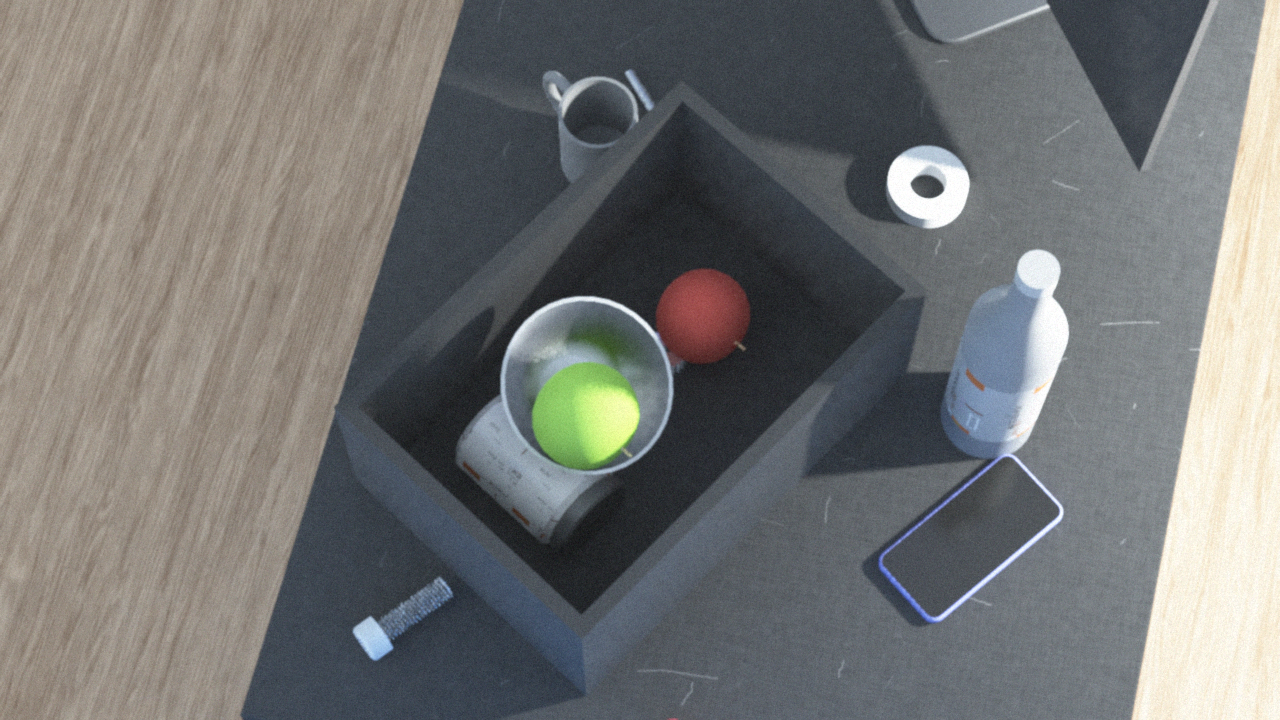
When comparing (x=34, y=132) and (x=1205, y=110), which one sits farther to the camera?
(x=34, y=132)

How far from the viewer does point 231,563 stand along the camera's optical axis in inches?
109.76

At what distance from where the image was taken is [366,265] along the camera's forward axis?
2.913 m

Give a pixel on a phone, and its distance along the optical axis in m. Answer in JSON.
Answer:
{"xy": [970, 538], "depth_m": 2.100}

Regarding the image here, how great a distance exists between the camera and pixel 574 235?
208.5 cm

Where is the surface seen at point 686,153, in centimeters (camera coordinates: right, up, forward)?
(3.8, 16.9, 214.0)

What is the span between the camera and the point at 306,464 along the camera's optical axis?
2.828 m

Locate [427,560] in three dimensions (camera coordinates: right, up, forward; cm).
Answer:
(-17.0, -16.1, 210.3)

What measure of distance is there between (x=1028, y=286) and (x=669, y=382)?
32.0 centimetres

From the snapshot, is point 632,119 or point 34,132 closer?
point 632,119

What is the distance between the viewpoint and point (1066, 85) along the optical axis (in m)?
2.257

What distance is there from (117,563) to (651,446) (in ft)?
3.122

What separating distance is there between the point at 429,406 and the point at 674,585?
24.9 centimetres

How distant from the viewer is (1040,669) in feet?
6.790

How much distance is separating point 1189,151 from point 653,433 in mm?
549

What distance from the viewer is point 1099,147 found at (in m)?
2.236

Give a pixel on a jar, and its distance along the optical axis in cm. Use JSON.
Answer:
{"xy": [536, 483], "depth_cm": 204.1}

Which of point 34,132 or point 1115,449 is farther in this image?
point 34,132

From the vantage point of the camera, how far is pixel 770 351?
2.165m
